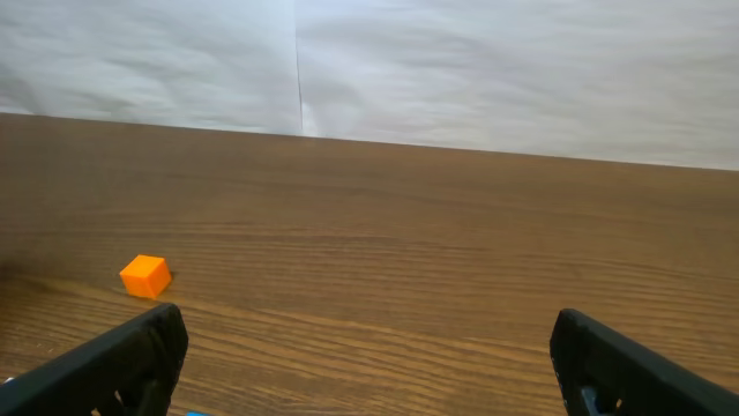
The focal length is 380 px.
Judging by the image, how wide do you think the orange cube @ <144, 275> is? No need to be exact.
0.04 metres.
